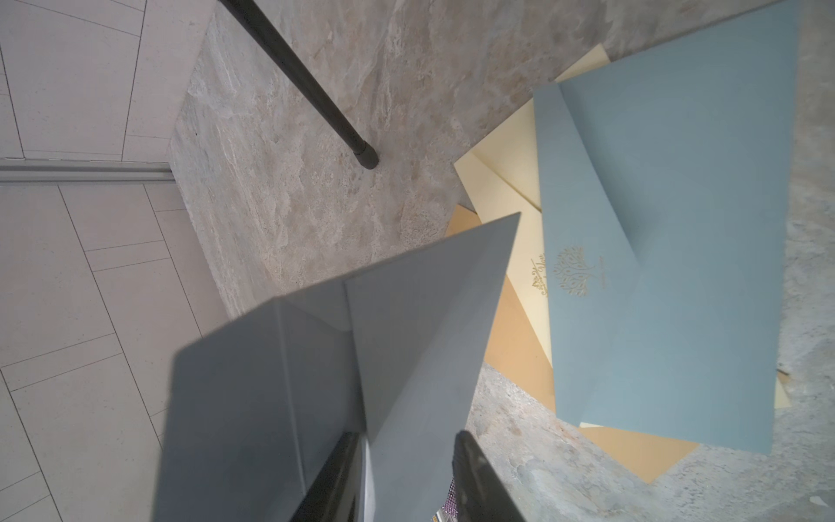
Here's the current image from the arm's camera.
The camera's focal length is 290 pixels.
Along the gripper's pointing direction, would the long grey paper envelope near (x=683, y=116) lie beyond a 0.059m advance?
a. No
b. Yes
b.
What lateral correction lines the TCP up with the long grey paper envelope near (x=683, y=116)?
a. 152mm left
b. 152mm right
b.
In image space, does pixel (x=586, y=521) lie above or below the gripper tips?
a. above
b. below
b.
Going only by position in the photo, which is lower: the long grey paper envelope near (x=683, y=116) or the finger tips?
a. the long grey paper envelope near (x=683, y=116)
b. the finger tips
b.
